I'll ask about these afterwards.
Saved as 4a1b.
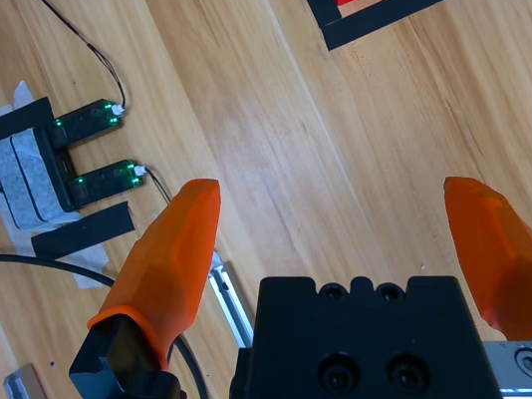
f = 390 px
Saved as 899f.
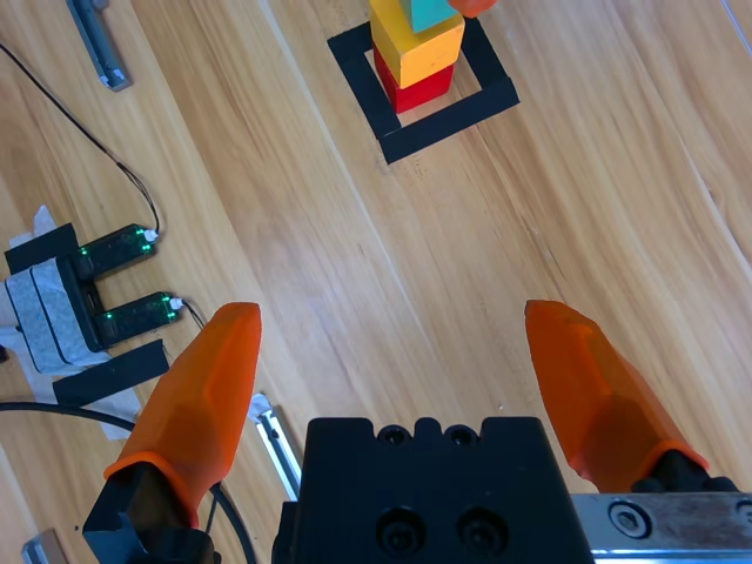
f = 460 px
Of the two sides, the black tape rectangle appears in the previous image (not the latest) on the left.
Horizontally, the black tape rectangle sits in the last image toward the left.
